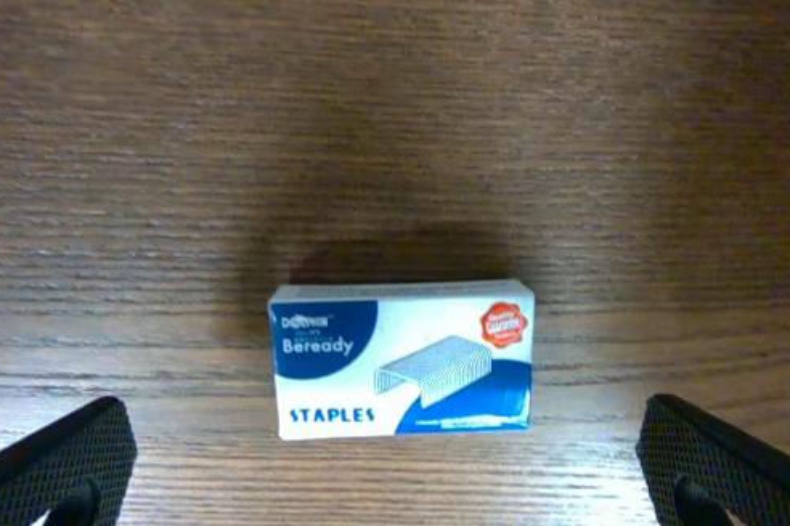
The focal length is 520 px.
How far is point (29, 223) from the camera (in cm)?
11.1
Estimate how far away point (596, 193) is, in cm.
11.5
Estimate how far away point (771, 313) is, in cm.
12.2
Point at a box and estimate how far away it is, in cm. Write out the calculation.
Pixel: (403, 356)
Edges: (275, 363), (530, 355)
Size in the image = √((530 - 275)² + (363 - 355)²) = 255 px
Physical size ≈ 5.0 cm
Distance from the camera = focal length · physical size / size in the image = 520 · 5.0 / 255 = 10.2 cm
